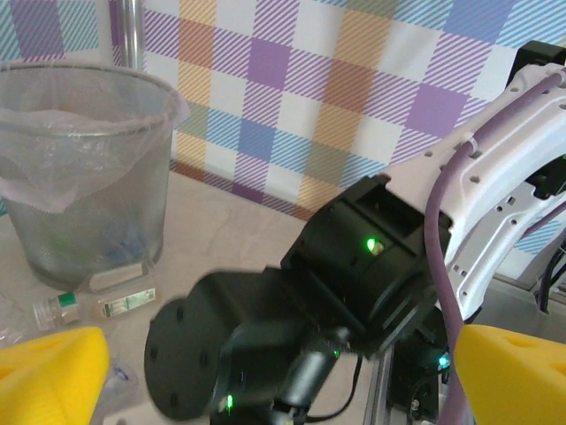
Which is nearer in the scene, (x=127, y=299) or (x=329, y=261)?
(x=329, y=261)

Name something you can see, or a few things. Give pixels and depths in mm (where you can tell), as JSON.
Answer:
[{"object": "small clear bottle", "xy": [97, 305]}, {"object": "bin", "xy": [80, 177], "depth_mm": 393}]

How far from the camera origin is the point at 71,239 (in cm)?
47.4

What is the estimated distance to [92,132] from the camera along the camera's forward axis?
380mm

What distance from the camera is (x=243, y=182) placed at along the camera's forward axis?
90.0 centimetres

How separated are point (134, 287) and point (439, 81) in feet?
2.09

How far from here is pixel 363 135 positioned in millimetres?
731

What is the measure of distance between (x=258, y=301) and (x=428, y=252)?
9.1 cm

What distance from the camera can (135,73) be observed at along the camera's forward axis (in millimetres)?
570

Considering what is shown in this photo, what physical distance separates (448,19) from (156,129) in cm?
51.8

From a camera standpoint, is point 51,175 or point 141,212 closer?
point 51,175

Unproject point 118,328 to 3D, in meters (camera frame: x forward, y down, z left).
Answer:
(0.497, 0.166, 0.229)

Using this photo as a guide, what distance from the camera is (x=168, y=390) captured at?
0.16m

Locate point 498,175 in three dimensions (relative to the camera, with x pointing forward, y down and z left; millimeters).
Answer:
(218, -24, -140)

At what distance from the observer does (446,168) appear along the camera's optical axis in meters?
0.21

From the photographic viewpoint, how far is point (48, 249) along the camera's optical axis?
48.4cm

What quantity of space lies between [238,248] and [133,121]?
34.4 cm

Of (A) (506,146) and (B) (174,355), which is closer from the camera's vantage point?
(B) (174,355)
